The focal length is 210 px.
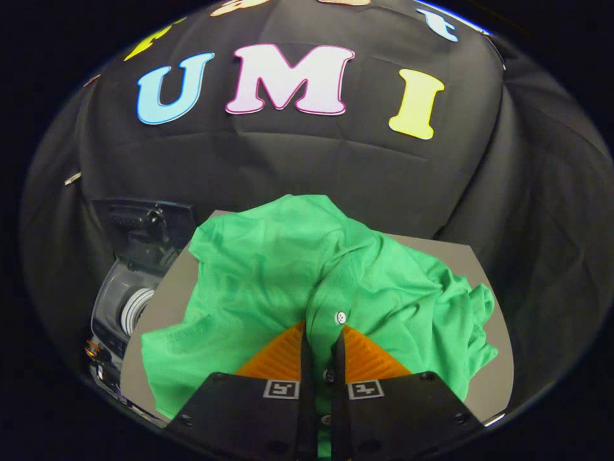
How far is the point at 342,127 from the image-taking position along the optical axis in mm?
571

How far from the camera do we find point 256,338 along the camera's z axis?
12.4 cm

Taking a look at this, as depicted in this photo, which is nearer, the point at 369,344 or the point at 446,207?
the point at 369,344

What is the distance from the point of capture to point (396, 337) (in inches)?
4.61

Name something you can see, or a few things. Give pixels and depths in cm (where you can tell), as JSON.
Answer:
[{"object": "grey top-loading washing machine", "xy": [126, 308]}, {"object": "crumpled bright green cotton shirt", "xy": [269, 274], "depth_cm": 17.1}, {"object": "flat grey tabletop", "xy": [167, 301], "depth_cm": 16.3}]

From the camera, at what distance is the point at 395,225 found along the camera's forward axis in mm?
811

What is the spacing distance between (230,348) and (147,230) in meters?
0.343

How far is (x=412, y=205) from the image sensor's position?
73.7 centimetres

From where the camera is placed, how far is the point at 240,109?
0.520 metres

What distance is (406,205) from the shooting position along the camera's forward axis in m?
0.744

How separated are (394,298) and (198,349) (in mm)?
155

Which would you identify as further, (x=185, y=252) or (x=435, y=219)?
(x=435, y=219)

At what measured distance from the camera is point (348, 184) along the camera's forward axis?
703 mm

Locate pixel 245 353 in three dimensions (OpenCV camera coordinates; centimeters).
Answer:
(-4.2, 9.1, 11.0)

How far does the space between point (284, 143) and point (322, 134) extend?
0.124m

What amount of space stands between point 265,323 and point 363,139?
648mm

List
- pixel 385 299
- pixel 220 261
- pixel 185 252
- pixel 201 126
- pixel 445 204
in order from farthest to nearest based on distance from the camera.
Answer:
pixel 445 204 → pixel 201 126 → pixel 185 252 → pixel 220 261 → pixel 385 299

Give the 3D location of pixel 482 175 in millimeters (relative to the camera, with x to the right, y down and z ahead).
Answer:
(630, -243, 539)
